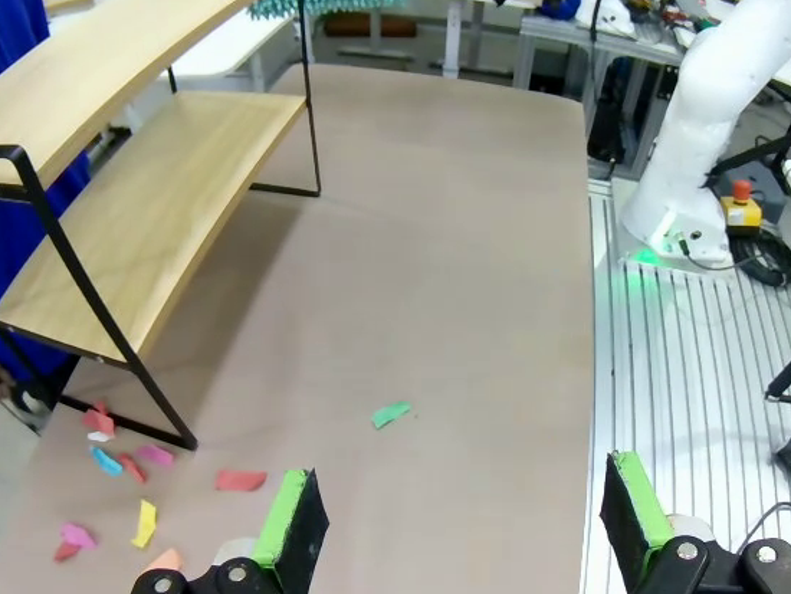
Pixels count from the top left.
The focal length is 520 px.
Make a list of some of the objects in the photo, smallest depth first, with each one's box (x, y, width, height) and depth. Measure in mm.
1. pink paper scrap: [60, 522, 38, 27], 411 mm
2. orange paper scrap: [144, 548, 39, 24], 415 mm
3. yellow paper scrap: [132, 501, 25, 48], 432 mm
4. blue paper scrap: [91, 446, 33, 30], 466 mm
5. red paper scrap: [216, 470, 52, 22], 472 mm
6. red paper scrap: [83, 408, 32, 29], 495 mm
7. green paper scrap: [372, 401, 39, 29], 527 mm

